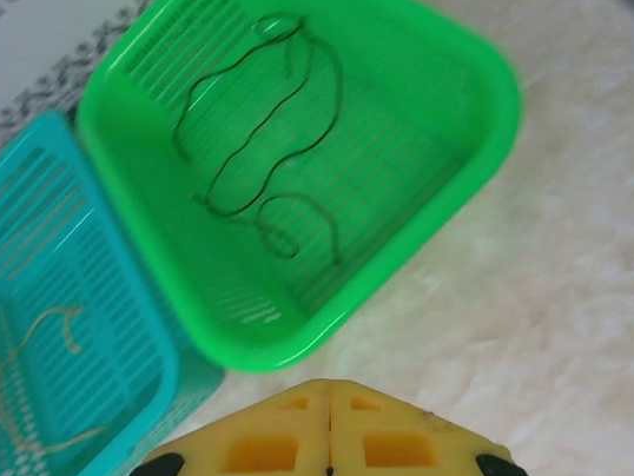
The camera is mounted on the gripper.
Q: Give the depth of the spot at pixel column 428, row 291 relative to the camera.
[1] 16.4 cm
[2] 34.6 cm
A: [2]
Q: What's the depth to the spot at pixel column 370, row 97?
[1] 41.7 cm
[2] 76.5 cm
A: [1]
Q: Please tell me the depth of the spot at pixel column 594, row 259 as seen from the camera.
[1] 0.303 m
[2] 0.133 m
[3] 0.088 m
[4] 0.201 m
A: [1]
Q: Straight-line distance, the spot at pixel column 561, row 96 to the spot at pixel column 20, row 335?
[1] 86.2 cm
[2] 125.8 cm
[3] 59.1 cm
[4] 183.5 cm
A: [3]
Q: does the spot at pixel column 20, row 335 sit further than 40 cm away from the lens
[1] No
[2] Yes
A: [2]
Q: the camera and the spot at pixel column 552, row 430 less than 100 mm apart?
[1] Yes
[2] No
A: [2]
